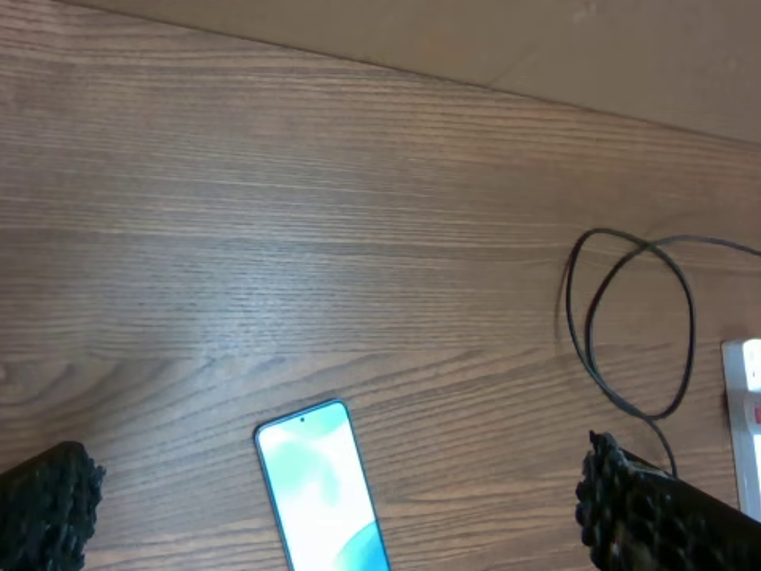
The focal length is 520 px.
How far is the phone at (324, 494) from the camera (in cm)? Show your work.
True span ≈ 7.2 cm
Edge pixels: (275, 508), (365, 483)
Apparent span = sqrt((365 - 275)^2 + (508 - 483)^2) = 93 px
Distance from the camera = focal length * true span / apparent span = 520 * 7.2 / 93 = 40.3 cm
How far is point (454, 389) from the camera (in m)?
0.46
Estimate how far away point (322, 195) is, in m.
0.43
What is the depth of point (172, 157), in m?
0.38
